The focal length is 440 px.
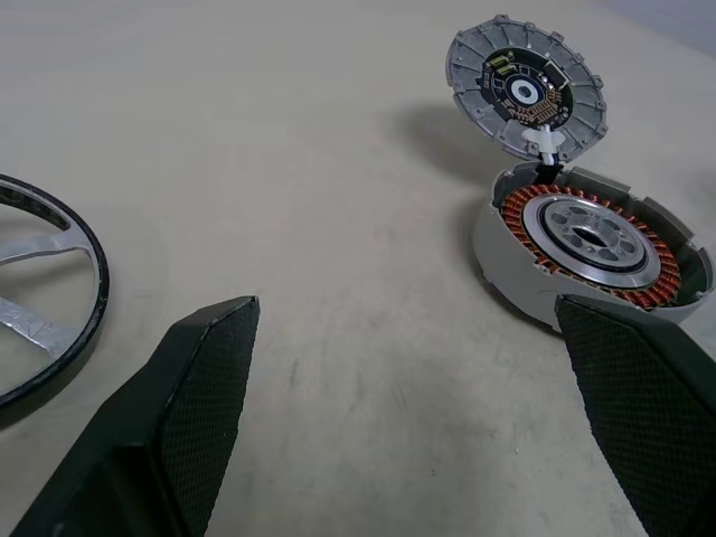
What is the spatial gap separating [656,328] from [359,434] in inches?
3.33

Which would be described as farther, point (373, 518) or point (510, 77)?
point (510, 77)

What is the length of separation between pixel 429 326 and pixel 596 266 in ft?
0.23

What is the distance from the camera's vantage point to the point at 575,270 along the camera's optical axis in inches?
6.45

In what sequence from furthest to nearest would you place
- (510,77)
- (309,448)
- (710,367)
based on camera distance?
1. (510,77)
2. (309,448)
3. (710,367)

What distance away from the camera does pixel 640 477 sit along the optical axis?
0.07 m

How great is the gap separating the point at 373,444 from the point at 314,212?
0.343 feet

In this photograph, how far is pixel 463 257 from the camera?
0.638ft

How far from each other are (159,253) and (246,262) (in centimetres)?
3.1

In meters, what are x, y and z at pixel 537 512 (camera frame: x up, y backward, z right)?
(-0.068, -0.123, 0.051)

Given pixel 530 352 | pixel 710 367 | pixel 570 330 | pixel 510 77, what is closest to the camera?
pixel 710 367

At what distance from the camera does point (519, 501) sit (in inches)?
4.88

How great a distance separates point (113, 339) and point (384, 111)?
0.679 ft

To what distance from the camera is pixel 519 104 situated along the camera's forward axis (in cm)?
22.2

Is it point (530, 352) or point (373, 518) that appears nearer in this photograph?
point (373, 518)

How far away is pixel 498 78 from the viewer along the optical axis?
22.6 centimetres

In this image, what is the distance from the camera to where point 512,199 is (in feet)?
0.63

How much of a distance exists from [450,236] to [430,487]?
113 millimetres

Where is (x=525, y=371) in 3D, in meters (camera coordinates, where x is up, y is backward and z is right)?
(-0.036, -0.157, 0.060)

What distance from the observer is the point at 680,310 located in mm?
156

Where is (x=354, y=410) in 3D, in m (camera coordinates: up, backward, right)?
(-0.042, -0.135, -0.001)

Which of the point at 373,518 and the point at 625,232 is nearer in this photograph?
the point at 373,518

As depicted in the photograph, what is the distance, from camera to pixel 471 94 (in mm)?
216
